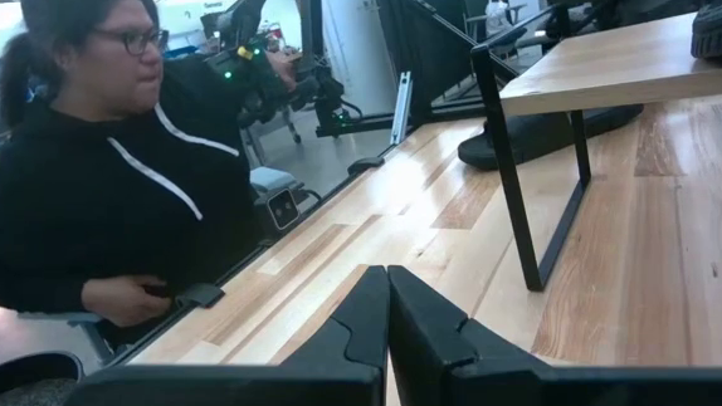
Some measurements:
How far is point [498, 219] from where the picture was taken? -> 0.414m
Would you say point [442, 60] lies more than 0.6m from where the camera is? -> yes
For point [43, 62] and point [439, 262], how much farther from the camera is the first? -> 0.082m
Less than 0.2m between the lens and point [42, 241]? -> no
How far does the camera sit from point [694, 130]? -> 0.488m
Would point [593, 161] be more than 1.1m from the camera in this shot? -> no
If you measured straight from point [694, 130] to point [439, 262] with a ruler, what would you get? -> 0.367m
